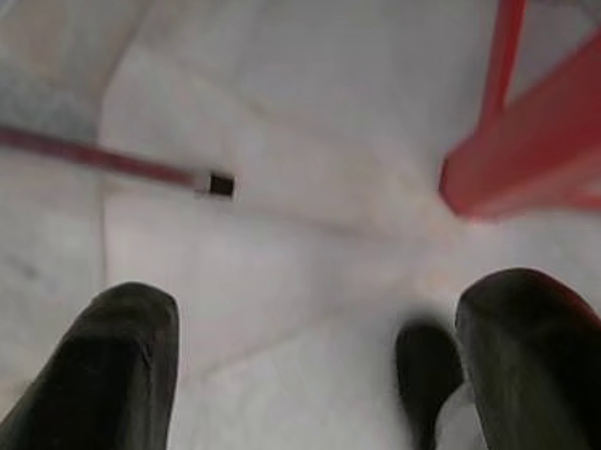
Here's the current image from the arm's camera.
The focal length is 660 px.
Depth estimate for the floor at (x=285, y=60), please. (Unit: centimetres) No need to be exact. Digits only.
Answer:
68
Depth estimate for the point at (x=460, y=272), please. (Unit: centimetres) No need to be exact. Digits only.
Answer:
66
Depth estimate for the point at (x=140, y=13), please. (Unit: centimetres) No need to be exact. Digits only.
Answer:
69
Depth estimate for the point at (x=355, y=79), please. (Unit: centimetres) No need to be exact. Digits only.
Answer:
67
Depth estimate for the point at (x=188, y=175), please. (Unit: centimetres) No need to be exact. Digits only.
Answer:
62
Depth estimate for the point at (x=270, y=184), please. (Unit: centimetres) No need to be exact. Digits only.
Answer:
67
